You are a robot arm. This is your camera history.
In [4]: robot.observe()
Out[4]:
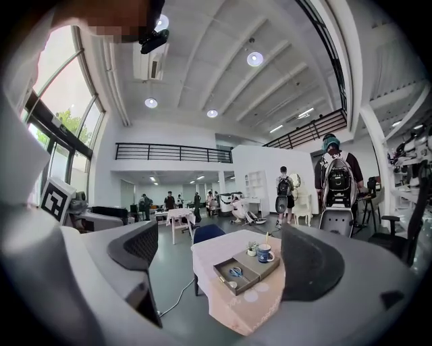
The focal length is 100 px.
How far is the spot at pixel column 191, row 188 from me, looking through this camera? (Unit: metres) 8.25 meters
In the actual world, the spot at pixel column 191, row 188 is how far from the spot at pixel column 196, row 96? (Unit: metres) 6.56 meters
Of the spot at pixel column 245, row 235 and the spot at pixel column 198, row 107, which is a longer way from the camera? the spot at pixel column 198, row 107
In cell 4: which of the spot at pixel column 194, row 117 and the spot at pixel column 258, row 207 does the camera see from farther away the spot at pixel column 194, row 117
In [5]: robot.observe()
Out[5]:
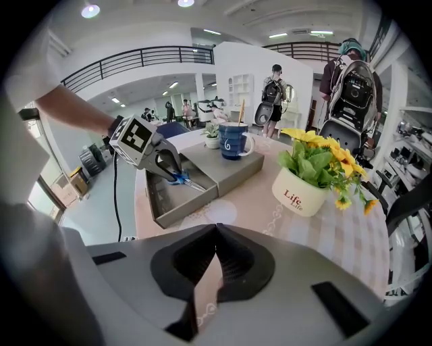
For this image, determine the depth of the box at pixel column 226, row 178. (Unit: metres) 0.22 meters
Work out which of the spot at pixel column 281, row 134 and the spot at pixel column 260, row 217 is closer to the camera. the spot at pixel column 260, row 217
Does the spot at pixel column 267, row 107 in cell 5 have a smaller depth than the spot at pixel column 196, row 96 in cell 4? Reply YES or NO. YES
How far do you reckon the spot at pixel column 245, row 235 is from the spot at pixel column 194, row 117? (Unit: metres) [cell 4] 6.28 meters
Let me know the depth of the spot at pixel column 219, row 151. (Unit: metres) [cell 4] 5.88 meters
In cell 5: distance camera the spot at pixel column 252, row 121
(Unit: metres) 3.55 meters
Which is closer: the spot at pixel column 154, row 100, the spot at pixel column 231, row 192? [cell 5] the spot at pixel column 231, row 192
